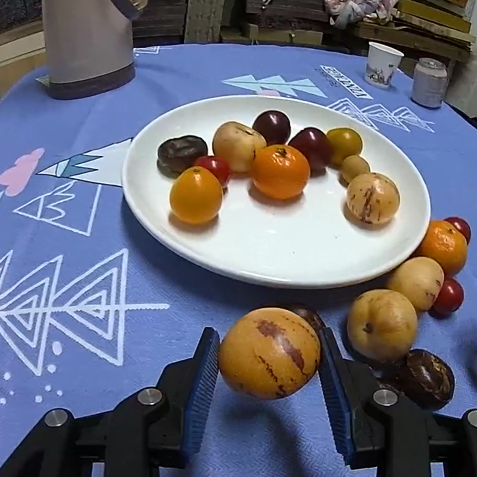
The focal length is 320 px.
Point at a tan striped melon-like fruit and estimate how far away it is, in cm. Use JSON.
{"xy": [270, 353], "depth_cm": 10.3}
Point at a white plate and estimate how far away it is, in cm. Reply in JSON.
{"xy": [267, 259], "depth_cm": 21.7}
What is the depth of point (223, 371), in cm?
11.0
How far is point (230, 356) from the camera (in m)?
0.11
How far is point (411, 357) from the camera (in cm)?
15.5
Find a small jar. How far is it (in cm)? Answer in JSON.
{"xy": [429, 82], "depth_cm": 48.2}
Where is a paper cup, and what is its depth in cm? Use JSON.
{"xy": [382, 63], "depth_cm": 51.3}
